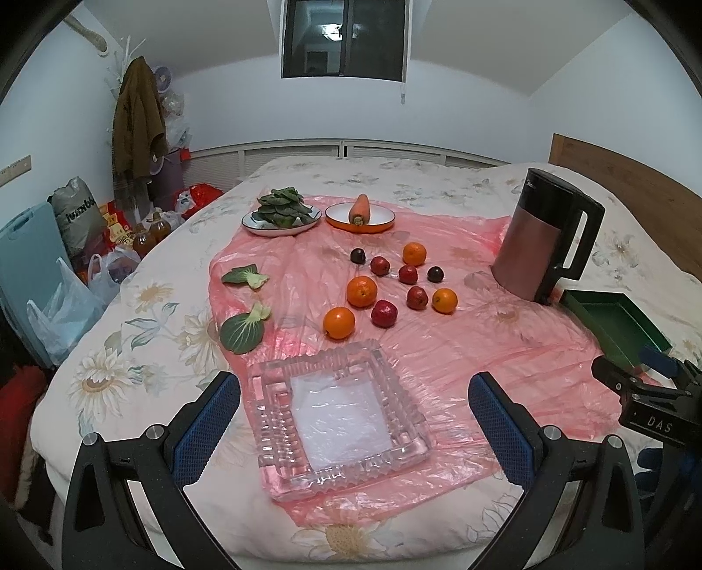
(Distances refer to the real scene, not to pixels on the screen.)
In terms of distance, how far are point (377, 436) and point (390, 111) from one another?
6.952 ft

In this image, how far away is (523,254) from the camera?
421 mm

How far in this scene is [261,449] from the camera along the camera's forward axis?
20.6cm

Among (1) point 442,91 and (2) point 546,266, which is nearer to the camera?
(2) point 546,266

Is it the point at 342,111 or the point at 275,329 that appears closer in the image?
the point at 275,329

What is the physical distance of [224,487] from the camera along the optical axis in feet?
0.56

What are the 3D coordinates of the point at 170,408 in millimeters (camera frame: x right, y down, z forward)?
(-197, 121, 224)

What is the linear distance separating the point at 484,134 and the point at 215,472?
2472 mm

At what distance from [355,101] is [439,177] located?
41.90 inches

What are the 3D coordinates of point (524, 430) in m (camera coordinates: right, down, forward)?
(0.053, 0.041, 0.062)

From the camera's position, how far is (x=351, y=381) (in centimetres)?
28.1

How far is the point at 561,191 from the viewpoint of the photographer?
321 mm

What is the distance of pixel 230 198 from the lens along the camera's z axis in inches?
31.41

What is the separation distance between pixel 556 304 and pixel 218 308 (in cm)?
58.9

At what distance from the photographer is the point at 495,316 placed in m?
0.37

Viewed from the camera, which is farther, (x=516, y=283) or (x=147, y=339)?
(x=516, y=283)

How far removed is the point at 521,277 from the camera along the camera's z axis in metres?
0.44
